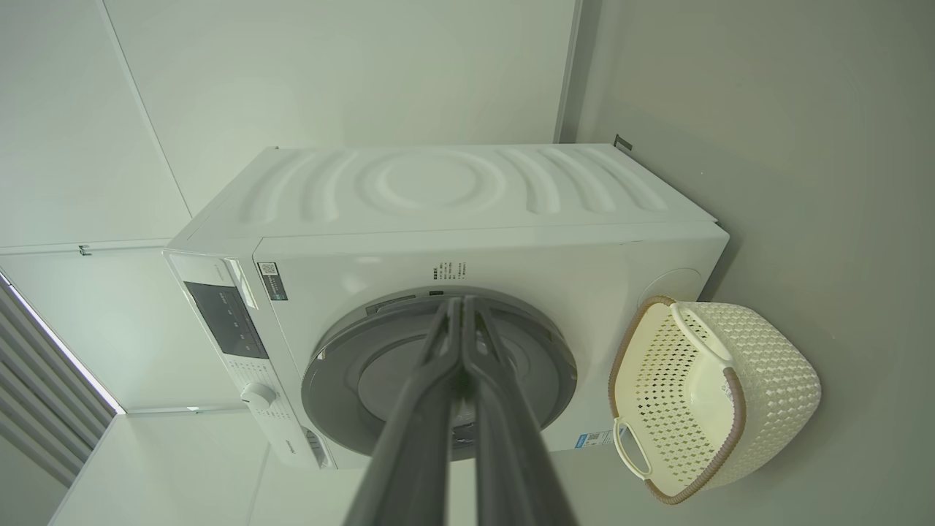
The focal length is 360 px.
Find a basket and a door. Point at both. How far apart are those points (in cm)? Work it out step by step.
Basket: at (774, 380), depth ≈ 39.9 cm
Door: at (336, 380), depth ≈ 56.9 cm
Difference in the image plane ≈ 56.2 cm
Depth difference = 56.9 − 39.9 = 17.0 cm
Distance = √(difference in the image plane² + depth difference²) = √(56.2² + 17.0²) = 58.7 cm
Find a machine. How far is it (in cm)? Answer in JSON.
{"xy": [453, 211], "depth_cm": 54.5}
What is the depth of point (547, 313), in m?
0.56
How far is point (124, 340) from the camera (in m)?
1.26
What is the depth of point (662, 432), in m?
0.60
